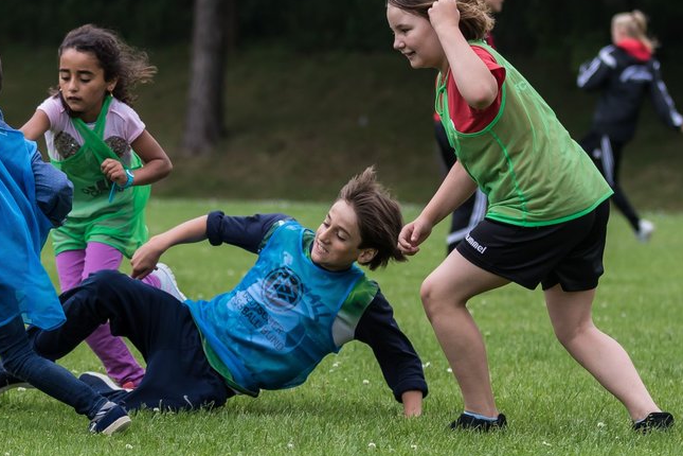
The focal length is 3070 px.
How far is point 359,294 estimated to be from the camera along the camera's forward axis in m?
13.8

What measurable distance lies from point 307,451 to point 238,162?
5964 cm

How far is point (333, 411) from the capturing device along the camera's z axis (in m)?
14.2

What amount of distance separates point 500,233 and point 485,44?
879mm

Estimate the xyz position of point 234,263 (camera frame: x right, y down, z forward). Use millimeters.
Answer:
(-1064, 353, 30565)

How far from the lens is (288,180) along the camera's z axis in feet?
226

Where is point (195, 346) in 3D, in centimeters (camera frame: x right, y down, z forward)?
(-67, 54, 1398)

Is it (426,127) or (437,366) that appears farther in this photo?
(426,127)

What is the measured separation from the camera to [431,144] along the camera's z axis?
71473mm

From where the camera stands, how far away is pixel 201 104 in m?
73.0

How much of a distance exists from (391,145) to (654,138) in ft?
23.0

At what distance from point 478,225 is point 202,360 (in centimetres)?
184

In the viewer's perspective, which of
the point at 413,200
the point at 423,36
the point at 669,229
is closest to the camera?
the point at 423,36

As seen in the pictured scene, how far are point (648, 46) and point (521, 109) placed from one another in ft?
72.8

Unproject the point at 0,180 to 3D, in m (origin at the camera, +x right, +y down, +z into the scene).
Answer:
(-1.45, -0.20, 13.03)

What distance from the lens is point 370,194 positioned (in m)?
13.4

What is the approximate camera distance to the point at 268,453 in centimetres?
1163

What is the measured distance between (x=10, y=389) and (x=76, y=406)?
113 inches

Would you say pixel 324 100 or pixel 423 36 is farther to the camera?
pixel 324 100

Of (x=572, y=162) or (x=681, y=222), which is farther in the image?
(x=681, y=222)

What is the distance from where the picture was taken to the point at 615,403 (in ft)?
47.8

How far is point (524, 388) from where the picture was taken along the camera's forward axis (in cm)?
1545

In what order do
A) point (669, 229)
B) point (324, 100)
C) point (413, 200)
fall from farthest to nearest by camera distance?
point (324, 100), point (413, 200), point (669, 229)
